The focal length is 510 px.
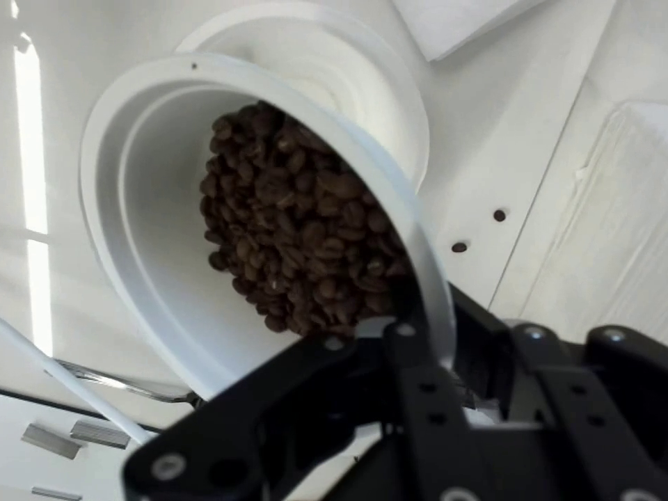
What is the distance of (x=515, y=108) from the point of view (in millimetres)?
319

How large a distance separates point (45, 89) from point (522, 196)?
327 mm

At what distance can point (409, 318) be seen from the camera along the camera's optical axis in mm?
139

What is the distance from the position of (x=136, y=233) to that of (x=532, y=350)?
0.17m

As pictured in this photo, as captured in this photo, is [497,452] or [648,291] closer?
[497,452]

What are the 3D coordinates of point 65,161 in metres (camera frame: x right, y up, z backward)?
(-0.193, 0.064, -0.364)

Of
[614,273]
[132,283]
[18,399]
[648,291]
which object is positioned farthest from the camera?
[18,399]

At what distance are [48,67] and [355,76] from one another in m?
0.20

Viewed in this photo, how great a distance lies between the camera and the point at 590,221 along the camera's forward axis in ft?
1.08

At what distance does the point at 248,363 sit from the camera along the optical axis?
0.23 metres

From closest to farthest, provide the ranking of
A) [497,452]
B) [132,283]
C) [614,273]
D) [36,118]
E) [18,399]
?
[497,452]
[132,283]
[614,273]
[36,118]
[18,399]

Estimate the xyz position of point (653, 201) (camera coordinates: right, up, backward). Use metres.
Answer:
(0.166, 0.025, -0.267)

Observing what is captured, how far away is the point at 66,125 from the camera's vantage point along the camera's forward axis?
347mm

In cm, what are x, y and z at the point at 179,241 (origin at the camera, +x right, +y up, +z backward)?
(-7.0, 0.4, -23.0)

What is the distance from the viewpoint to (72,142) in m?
0.35

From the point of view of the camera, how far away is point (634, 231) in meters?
0.28

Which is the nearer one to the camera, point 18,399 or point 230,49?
point 230,49

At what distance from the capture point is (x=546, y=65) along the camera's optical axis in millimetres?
303

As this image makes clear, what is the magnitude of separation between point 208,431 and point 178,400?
1.514ft

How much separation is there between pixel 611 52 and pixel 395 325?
25.5 centimetres

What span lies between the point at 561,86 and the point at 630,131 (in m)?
0.05

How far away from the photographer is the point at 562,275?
0.35m

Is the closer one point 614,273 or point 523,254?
point 614,273
